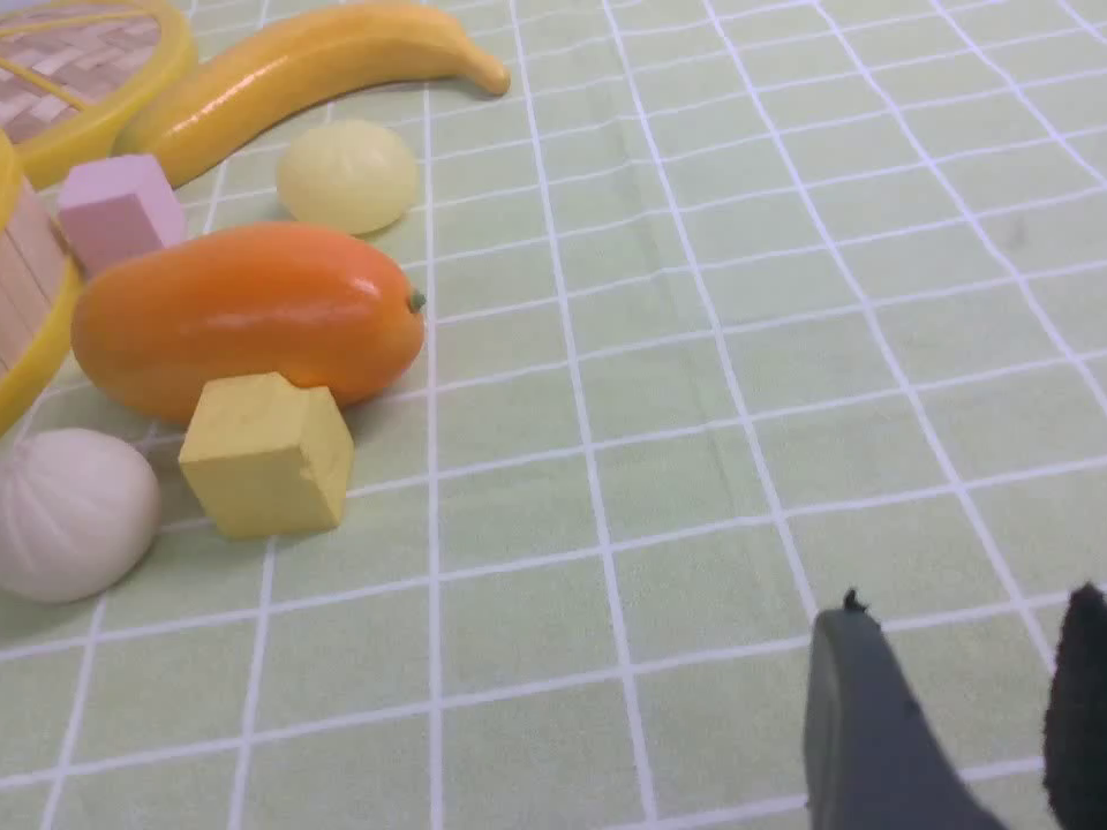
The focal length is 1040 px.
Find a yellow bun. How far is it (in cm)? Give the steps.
Location: (349, 176)
Opposite edges: (276, 178), (420, 178)
Apparent span = 420 − 276 = 144 px
Real span ≈ 5.9 cm
Distance = focal length × real span ÷ apparent span = 1040 × 5.9 ÷ 144 = 42.6 cm
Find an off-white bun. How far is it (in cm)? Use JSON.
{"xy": [65, 514], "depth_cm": 29.7}
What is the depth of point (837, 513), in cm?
29.1
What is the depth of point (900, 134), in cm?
41.5
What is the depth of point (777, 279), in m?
0.366
